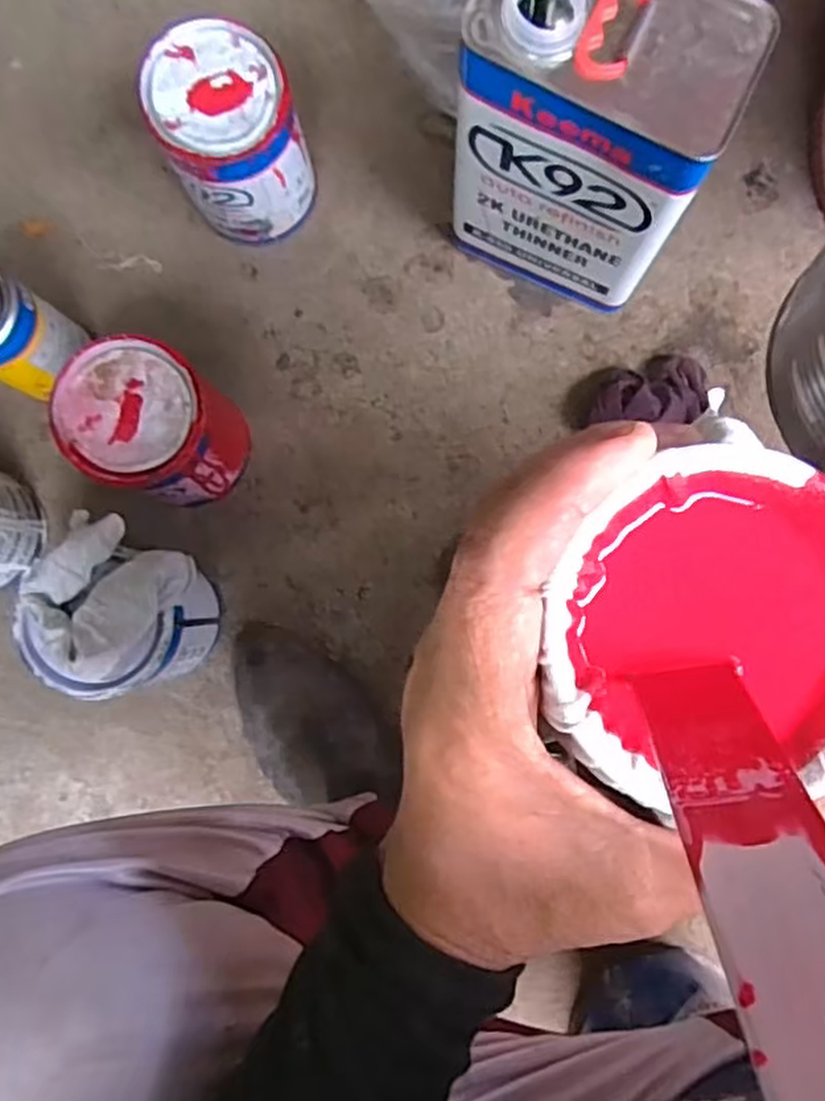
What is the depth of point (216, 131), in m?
0.567
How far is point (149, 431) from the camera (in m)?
0.553
